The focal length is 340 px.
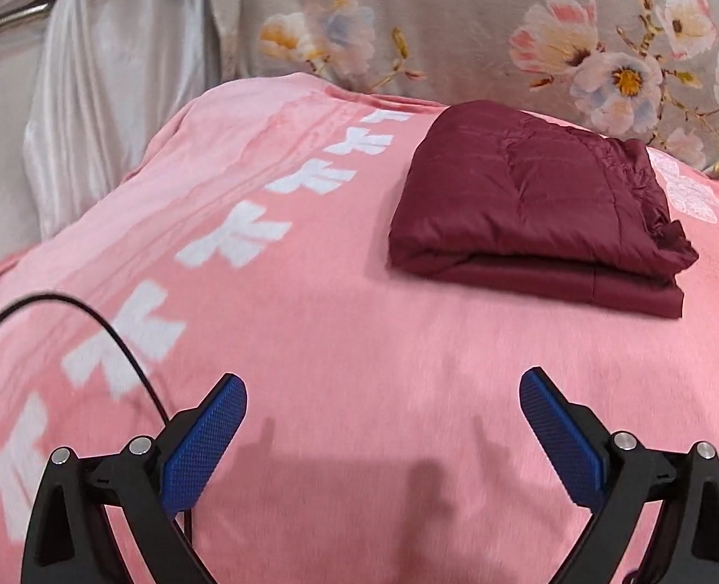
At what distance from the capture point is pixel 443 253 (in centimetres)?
22.2

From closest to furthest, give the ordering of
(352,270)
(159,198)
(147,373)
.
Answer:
1. (147,373)
2. (352,270)
3. (159,198)

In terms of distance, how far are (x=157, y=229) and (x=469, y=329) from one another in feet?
1.131

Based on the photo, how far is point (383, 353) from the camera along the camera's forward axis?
19.5 cm

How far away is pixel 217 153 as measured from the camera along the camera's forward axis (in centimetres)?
49.6

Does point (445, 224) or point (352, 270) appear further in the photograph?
point (352, 270)

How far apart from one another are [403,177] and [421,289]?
0.225 meters

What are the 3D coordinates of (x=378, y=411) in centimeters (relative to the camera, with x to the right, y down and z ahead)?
(0.9, 6.2, 16.6)

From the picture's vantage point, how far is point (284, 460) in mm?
145

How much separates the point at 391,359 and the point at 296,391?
57mm

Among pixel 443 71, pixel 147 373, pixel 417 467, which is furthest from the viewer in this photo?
pixel 443 71

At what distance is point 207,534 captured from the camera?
4.37 inches

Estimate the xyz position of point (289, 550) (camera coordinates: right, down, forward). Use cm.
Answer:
(-3.2, 11.0, 10.9)

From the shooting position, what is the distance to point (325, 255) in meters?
0.276

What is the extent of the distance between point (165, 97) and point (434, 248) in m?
0.667

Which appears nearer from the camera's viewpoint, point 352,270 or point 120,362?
point 120,362

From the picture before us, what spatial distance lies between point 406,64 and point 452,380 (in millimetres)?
648

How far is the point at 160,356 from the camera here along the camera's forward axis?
0.637 ft

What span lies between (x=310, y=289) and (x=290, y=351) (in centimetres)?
5.9

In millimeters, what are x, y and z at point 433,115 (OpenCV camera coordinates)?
(141, -346, 583)

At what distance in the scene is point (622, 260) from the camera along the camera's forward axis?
6.97 inches

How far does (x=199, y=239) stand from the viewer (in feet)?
1.001

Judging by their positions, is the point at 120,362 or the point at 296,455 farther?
the point at 120,362
